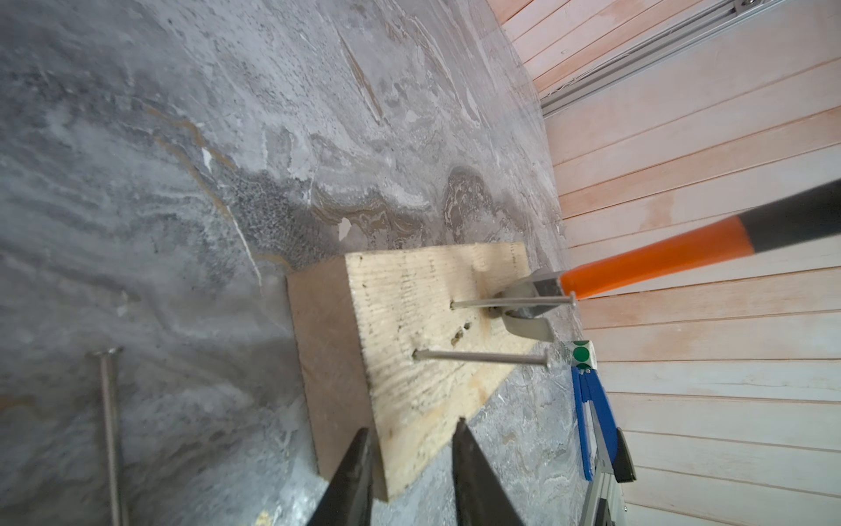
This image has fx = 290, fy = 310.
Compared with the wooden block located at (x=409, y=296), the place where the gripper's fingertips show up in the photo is lower.
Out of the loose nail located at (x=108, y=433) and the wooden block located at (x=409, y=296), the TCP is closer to the wooden block.
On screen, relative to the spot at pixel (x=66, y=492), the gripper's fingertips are higher.
